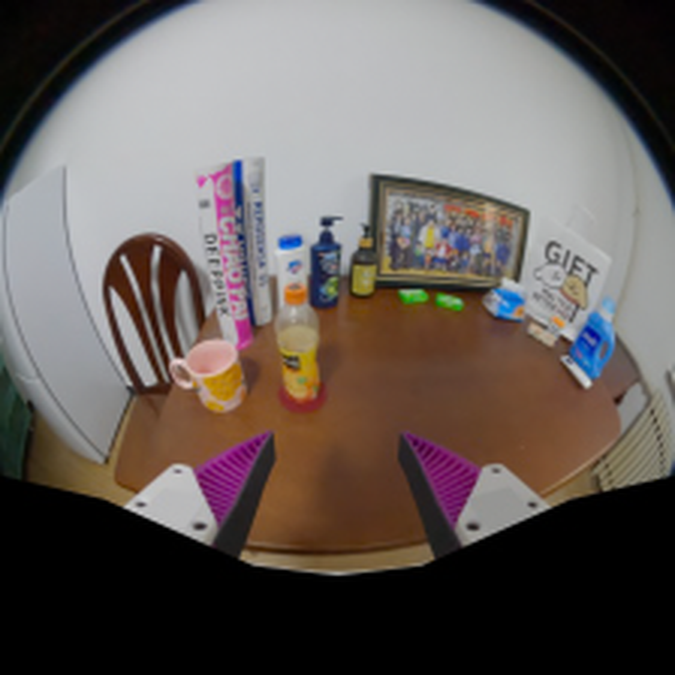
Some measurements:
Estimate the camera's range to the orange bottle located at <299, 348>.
0.357 m
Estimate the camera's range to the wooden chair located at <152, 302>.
0.696 m
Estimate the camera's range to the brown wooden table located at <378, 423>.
0.427 m
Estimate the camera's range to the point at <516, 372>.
0.524 m
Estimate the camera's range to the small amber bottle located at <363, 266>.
0.694 m
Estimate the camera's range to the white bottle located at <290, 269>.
0.585 m
